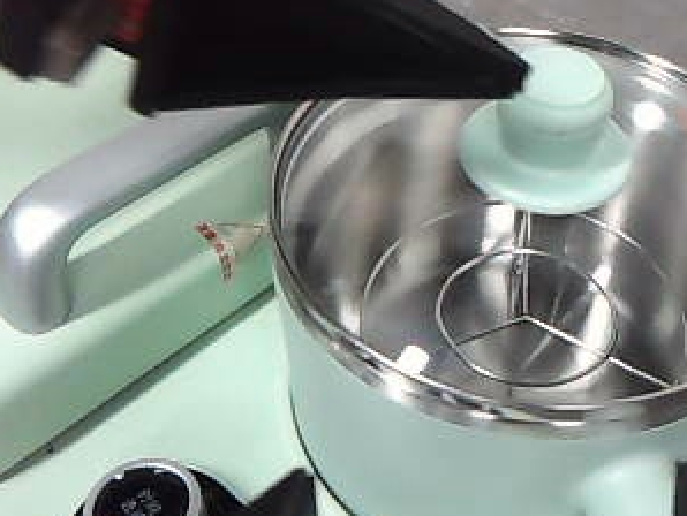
### Estimate the distance between the camera and the spot at [79, 208]. Roughly is fine. Tell me briefly.
Around 33 cm.

### Distance of the spot at [549, 505] relative to the spot at [473, 272]? Roughly is fine. Tell me briefly.
9 cm

### How much farther off is the spot at [58, 466] than the spot at [151, 95]? Roughly is fine. Answer in a sentence.
The gap is 12 cm.

### Straight-line distance, the spot at [151, 95] to the spot at [79, 208]? Roughly is fine. Answer in a sentence.
The distance is about 11 cm.

